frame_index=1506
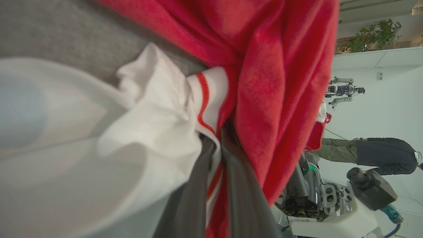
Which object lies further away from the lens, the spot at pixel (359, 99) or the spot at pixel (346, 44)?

the spot at pixel (346, 44)

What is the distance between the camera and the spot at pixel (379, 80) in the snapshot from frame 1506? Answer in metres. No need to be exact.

2.6 meters

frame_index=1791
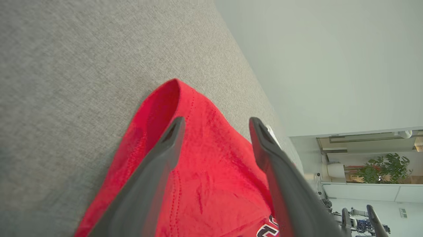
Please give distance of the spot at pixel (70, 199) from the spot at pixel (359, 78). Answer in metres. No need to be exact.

0.8 meters

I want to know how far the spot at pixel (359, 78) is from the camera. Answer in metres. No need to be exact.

0.5 meters

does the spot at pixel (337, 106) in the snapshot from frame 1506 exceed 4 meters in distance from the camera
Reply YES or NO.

NO

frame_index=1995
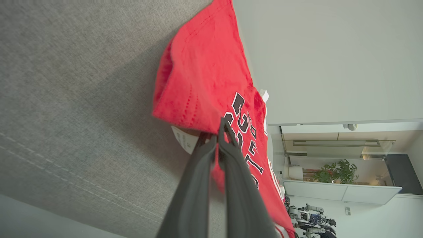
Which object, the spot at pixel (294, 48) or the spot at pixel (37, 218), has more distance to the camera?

the spot at pixel (294, 48)

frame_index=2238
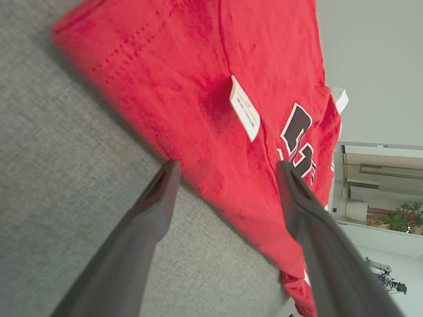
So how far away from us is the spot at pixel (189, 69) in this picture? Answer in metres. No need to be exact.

0.1 meters

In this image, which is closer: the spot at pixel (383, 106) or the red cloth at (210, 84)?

the red cloth at (210, 84)

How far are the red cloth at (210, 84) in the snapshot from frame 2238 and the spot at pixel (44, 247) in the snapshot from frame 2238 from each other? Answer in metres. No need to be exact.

0.1 meters

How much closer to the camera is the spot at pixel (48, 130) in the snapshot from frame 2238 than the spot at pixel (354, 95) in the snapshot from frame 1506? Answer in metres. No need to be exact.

2.8 meters

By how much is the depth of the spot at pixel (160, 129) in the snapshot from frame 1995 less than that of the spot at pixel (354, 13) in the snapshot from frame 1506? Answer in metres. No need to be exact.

2.7 meters

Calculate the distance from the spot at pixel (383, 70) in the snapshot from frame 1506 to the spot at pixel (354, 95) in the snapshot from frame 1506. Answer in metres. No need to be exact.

0.6 meters

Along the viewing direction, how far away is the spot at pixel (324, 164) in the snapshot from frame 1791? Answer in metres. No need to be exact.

3.8 meters

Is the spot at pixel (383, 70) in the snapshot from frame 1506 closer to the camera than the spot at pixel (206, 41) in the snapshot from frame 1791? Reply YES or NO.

NO

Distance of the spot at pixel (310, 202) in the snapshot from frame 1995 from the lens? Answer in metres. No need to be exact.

3.2 meters

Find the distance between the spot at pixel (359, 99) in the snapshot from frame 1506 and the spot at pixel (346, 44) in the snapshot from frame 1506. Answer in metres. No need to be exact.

1.5 meters

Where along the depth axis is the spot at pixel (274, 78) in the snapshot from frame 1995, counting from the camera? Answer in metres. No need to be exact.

0.8 meters

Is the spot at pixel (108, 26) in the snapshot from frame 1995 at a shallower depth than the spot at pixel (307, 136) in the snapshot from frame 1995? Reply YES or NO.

YES

